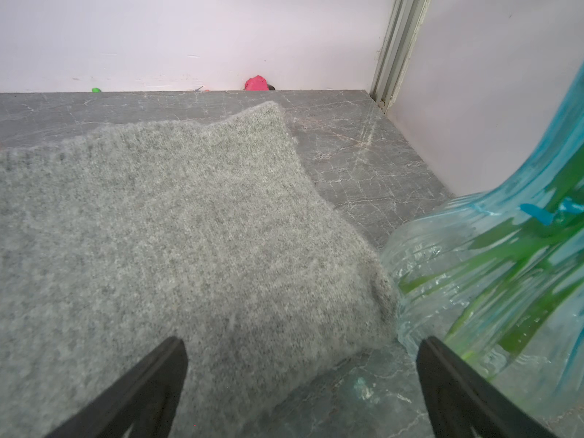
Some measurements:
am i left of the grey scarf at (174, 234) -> nope
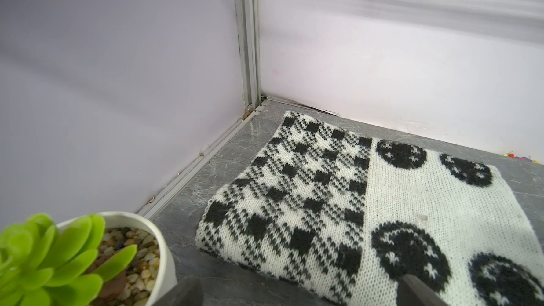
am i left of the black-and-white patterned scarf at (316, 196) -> yep
